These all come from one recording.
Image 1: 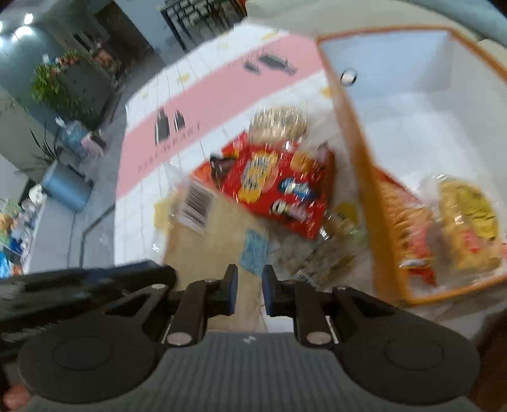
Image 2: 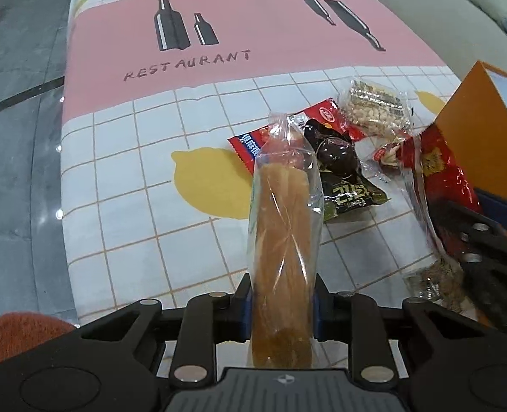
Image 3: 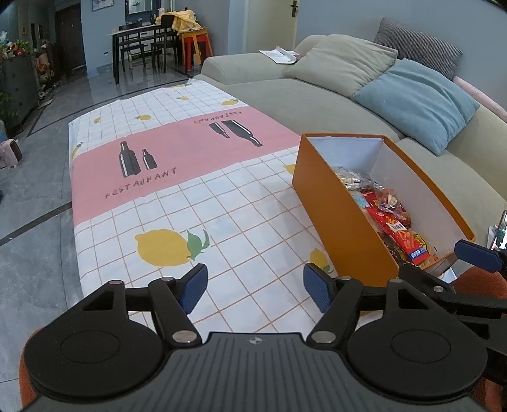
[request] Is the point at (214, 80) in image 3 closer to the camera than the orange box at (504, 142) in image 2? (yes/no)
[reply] no
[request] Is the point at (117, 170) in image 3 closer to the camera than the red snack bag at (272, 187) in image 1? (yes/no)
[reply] no
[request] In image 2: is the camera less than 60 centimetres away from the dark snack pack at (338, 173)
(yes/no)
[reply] yes
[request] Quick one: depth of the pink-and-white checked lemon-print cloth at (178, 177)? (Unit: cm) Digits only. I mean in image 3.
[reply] 46.1
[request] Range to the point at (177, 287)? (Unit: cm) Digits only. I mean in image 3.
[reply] 10.3
